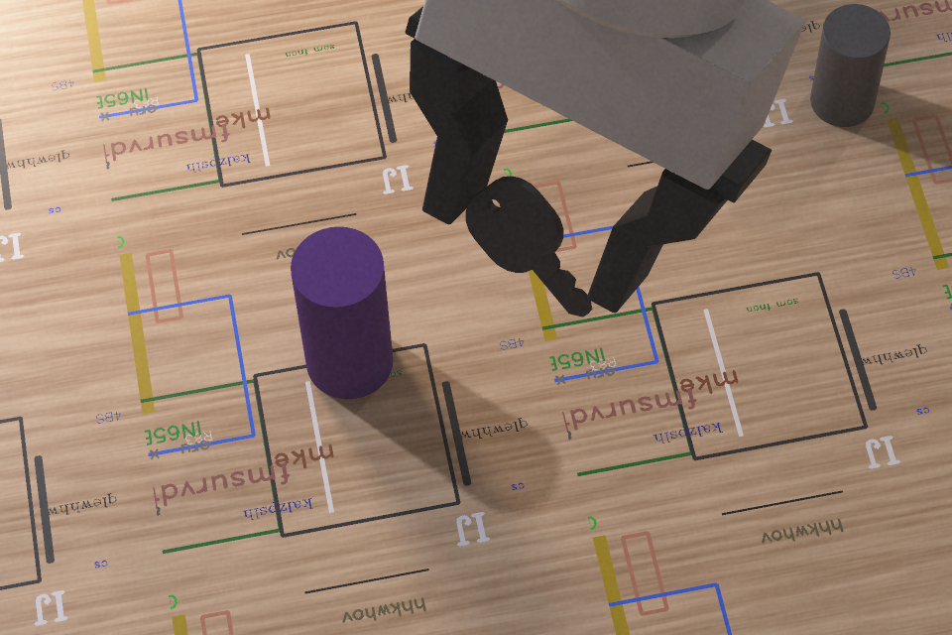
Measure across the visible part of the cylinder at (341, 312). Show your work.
Physical size ≈ 3.5 cm
Opposite edges: (299, 317), (387, 308)
Size in the image = √((387 - 299)² + (317 - 308)²) = 88 px
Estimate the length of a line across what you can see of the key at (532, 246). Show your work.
Physical size ≈ 4.5 cm
Opposite edges: (484, 188), (588, 313)
Size in the image = √((588 - 484)² + (313 - 188)²) = 163 px
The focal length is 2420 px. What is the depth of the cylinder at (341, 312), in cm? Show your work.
Depth = focal length · physical size / size in the image = 2420 · 3.5 / 88 = 96.2 cm
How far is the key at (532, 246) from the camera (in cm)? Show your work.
Depth = focal length · physical size / size in the image = 2420 · 4.5 / 163 = 66.8 cm
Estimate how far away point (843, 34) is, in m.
1.044
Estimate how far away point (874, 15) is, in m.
1.049
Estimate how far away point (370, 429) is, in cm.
101.4
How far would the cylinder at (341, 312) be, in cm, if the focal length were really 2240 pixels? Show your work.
Depth = focal length · physical size / size in the image = 2240 · 3.5 / 88 = 89.1 cm
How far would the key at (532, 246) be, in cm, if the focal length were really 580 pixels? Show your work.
Depth = focal length · physical size / size in the image = 580 · 4.5 / 163 = 16.0 cm
